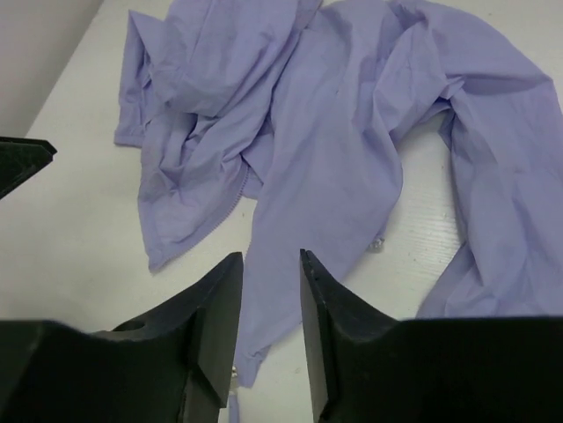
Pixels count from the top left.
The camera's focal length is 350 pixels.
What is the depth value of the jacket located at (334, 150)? 33.4 centimeters.
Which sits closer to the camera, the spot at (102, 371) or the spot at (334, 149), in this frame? The spot at (102, 371).
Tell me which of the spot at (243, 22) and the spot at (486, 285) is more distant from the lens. The spot at (243, 22).
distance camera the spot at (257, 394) 33.6 centimeters.
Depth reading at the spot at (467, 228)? 28.8 centimeters.
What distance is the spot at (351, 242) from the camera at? 31.4 centimeters.
